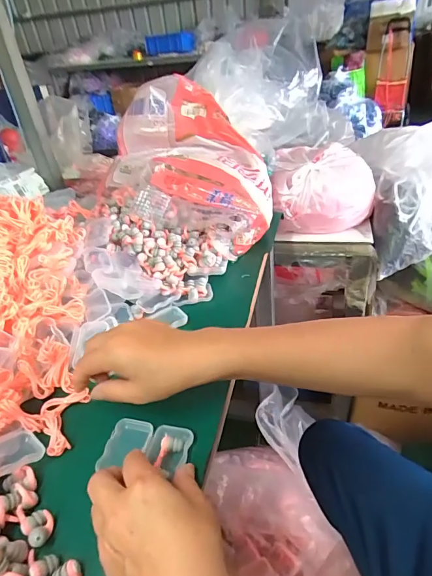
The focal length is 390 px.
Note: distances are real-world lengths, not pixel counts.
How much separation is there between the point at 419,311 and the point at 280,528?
55.2 centimetres

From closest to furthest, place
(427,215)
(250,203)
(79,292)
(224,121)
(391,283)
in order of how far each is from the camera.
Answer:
(79,292) < (250,203) < (224,121) < (427,215) < (391,283)

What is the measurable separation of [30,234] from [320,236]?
20.42 inches

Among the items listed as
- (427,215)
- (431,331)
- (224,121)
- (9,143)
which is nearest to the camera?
(431,331)

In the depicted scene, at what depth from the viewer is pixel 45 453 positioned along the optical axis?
34.5cm

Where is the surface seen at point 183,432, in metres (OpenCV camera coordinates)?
(-0.030, 0.132, 0.354)

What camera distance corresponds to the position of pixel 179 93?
665 mm

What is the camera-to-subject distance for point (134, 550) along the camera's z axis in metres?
0.237

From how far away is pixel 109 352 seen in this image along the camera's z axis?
32.5cm

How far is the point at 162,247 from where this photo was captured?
1.811ft

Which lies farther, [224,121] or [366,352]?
[224,121]

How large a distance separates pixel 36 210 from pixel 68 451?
0.342m

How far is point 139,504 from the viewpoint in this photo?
0.251 metres

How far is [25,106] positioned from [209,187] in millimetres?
412

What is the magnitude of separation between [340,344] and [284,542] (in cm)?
57.4

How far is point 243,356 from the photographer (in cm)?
32.9

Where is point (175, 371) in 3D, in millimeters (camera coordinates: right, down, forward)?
(-34, 70, 325)

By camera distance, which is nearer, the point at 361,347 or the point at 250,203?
the point at 361,347

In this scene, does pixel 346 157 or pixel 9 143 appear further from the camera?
pixel 9 143

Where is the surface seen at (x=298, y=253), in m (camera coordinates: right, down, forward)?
(0.168, -0.070, 0.792)

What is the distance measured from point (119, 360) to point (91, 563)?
0.147 metres

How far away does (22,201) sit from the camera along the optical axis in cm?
52.8

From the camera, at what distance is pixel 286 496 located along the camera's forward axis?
78.6cm
